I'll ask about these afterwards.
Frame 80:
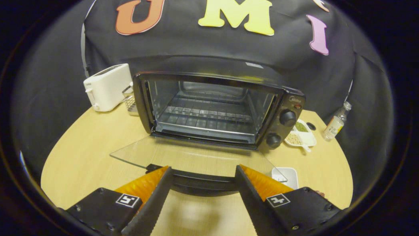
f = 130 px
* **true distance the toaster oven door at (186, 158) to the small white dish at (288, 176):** 251 millimeters
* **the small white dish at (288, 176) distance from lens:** 220 millimeters
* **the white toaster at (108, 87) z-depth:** 354 millimeters
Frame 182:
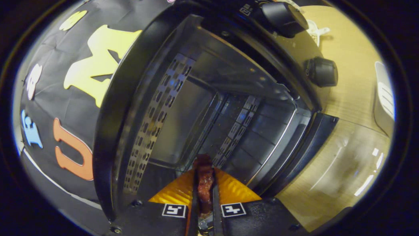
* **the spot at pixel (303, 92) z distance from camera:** 91 millimeters
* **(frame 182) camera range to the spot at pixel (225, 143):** 203 millimeters
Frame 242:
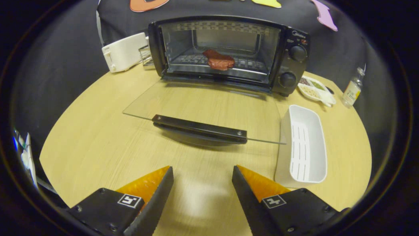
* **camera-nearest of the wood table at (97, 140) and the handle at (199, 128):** the handle
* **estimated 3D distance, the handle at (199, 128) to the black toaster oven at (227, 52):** 392 millimeters
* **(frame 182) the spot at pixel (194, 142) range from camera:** 298 millimeters
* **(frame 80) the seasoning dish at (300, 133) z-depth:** 372 millimeters
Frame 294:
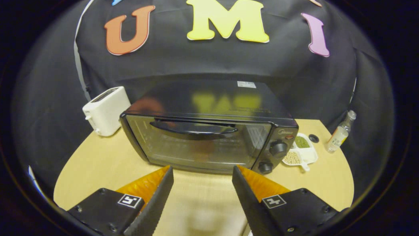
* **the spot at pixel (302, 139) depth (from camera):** 382 millimeters
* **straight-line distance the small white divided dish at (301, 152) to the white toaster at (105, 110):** 732 millimeters
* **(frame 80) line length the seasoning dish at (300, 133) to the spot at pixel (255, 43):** 496 millimeters
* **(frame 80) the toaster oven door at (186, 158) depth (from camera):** 289 millimeters
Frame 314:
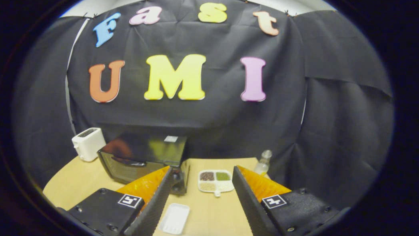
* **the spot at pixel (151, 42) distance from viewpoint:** 608 millimeters
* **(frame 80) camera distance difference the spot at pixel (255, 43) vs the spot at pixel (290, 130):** 239 millimeters
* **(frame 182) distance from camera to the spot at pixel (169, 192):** 84 millimeters
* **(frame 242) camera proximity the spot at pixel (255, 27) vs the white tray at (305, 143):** the white tray at (305, 143)
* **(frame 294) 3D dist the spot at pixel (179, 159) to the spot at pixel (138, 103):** 178 millimeters
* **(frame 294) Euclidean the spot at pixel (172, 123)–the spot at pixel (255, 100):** 171 millimeters
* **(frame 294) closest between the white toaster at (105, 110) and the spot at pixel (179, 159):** the spot at pixel (179, 159)
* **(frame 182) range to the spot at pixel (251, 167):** 149 millimeters
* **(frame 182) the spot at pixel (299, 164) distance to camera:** 110 millimeters
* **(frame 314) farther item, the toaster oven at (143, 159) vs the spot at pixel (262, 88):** the spot at pixel (262, 88)
